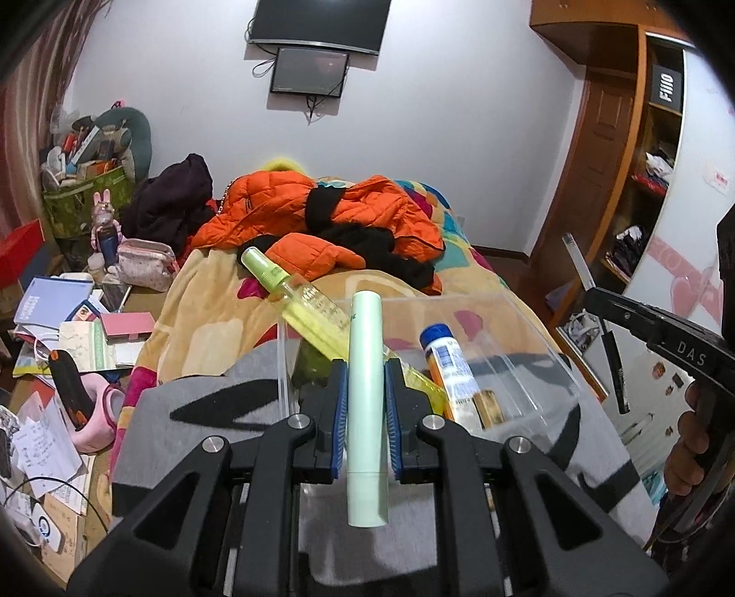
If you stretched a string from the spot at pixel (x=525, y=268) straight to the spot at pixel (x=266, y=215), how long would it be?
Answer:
Close to 7.7ft.
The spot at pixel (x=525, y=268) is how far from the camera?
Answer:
Roughly 7.5ft.
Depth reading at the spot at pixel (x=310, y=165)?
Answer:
Depth: 5.1ft.
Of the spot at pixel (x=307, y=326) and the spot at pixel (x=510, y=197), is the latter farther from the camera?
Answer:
yes
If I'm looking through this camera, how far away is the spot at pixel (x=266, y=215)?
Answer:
I'd estimate 2.1ft.
